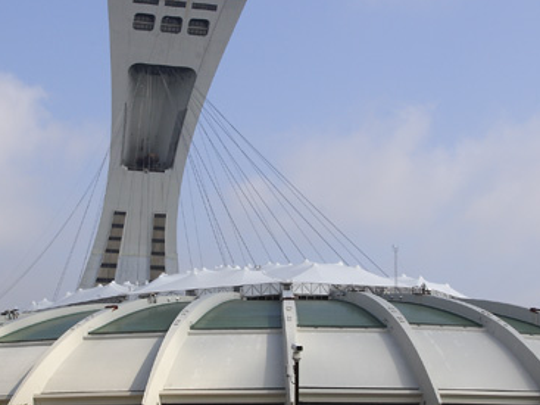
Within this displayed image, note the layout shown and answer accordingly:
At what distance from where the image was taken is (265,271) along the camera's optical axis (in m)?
61.5

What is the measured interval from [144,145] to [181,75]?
17.1 feet

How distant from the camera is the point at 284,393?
4523 cm

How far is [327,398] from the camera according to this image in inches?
1780

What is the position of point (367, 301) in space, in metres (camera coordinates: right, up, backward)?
(4.58, -4.65, -54.80)

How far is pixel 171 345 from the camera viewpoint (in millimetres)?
47921

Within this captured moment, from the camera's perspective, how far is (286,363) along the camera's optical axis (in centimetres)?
4629

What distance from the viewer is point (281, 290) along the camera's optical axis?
2268 inches

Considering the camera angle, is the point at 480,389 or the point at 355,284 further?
the point at 355,284

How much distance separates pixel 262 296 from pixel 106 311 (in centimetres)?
799

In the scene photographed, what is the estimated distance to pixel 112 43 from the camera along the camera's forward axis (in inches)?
2937

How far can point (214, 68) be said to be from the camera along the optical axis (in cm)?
7574

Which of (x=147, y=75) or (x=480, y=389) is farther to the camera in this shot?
(x=147, y=75)

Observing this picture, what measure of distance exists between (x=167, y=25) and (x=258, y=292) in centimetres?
2418

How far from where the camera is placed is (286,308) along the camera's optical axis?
171 ft

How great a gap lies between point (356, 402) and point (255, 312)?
9.38 meters

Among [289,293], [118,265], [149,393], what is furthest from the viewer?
[118,265]

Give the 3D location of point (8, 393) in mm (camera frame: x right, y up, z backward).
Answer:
(-10411, -7606, -46346)

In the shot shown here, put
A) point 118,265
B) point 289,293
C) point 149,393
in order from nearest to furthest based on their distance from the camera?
point 149,393
point 289,293
point 118,265

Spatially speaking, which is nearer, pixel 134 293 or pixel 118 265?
pixel 134 293

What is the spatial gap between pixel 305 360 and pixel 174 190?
31.3 m

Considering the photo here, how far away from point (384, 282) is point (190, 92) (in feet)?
70.0

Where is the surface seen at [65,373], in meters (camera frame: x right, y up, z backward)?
(-8.38, -7.00, -47.77)
